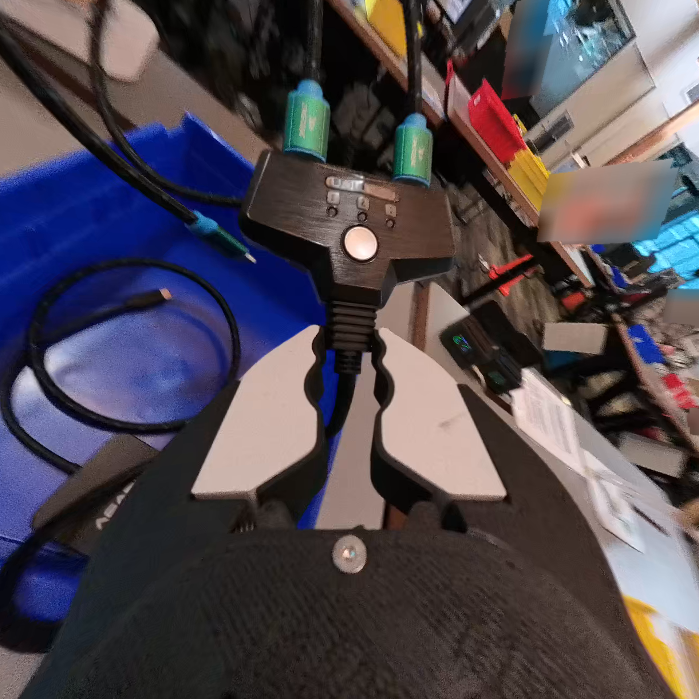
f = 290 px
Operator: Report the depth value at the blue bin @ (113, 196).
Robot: Its depth is about 20.0 cm.
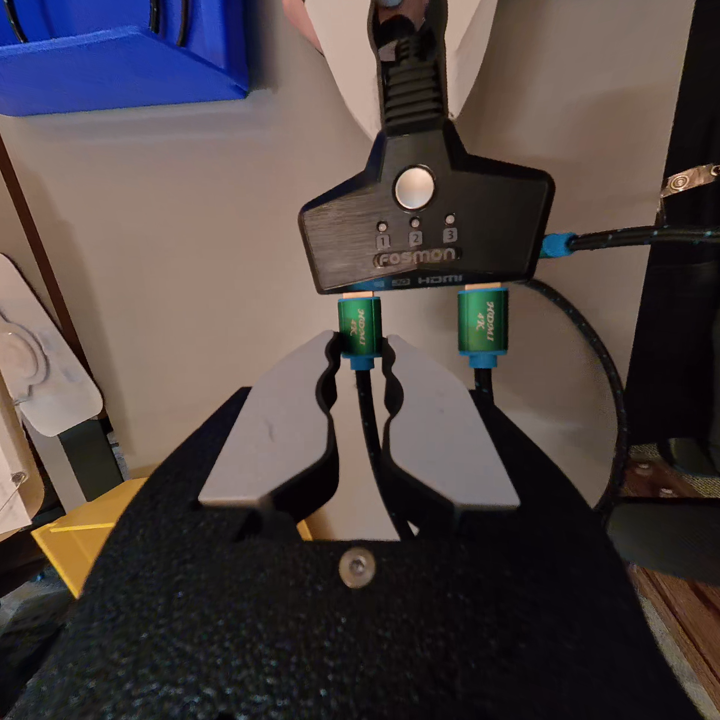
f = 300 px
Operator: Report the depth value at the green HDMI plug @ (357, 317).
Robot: Its depth is about 13.0 cm.
